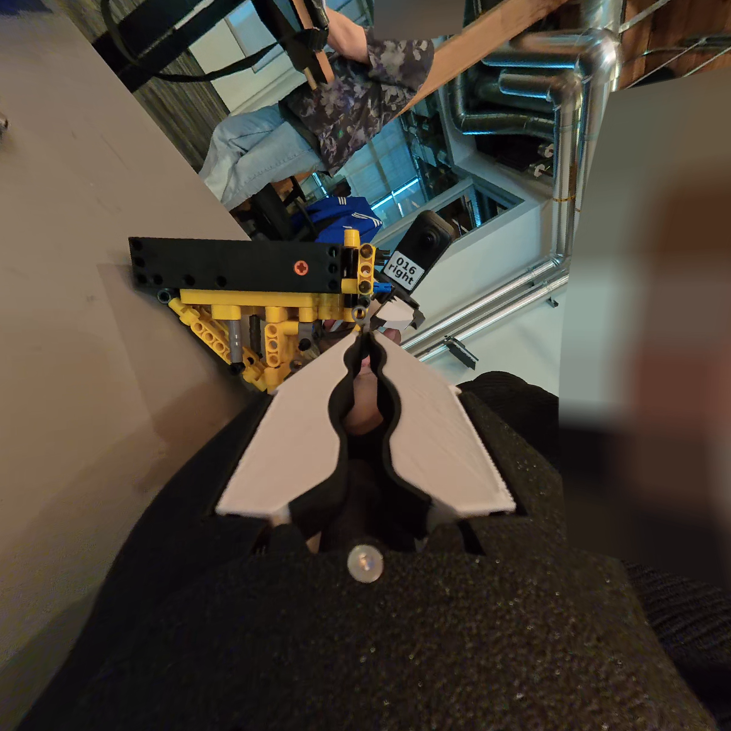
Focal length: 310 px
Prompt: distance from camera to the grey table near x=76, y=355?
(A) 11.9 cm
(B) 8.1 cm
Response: (A) 11.9 cm

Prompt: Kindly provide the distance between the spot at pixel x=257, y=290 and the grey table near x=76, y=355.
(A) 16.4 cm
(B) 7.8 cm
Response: (B) 7.8 cm

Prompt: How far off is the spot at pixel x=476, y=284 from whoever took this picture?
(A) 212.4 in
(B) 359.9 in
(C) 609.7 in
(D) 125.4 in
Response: (D) 125.4 in

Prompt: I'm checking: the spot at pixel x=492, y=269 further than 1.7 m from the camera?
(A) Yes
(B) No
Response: (A) Yes

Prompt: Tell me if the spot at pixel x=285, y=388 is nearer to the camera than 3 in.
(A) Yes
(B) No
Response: (B) No

